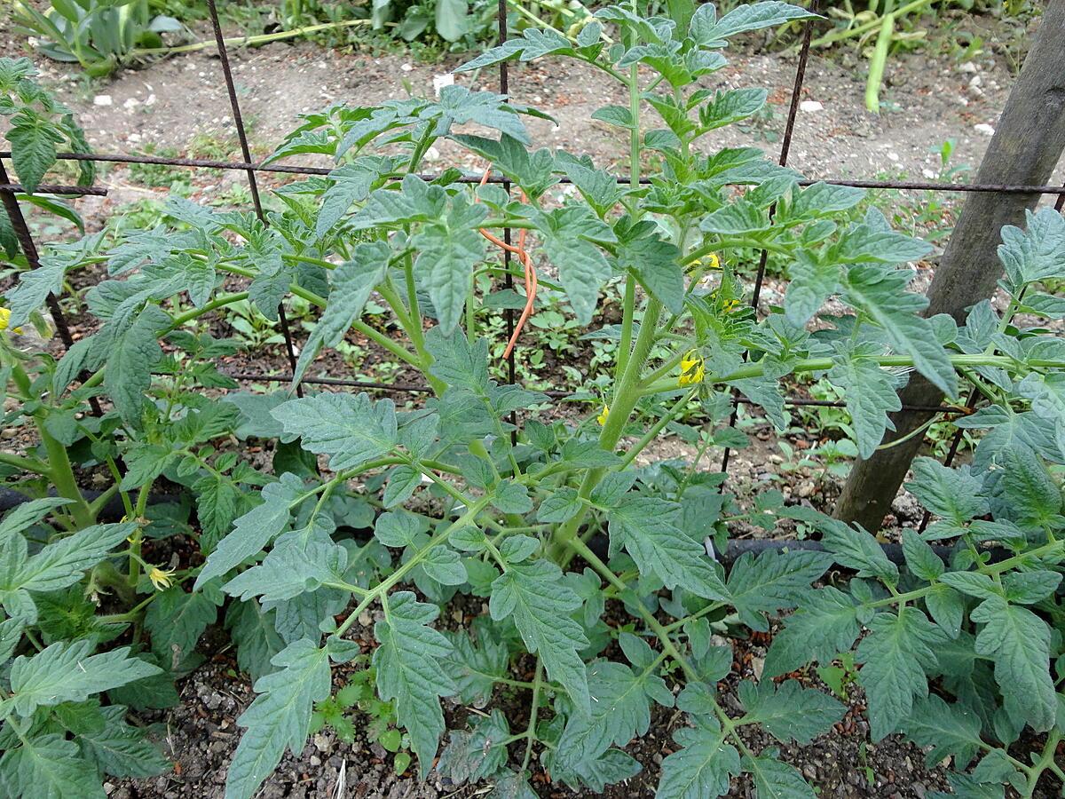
Taking depth into account, the hairy green stem located at 411,564 and the horizontal fence wire located at 548,392 are 27.7 centimeters apart.
The estimated depth of the horizontal fence wire located at 548,392 from the camera is 82.1 centimeters.
The hairy green stem located at 411,564 is roughly 0.4 centimeters across.
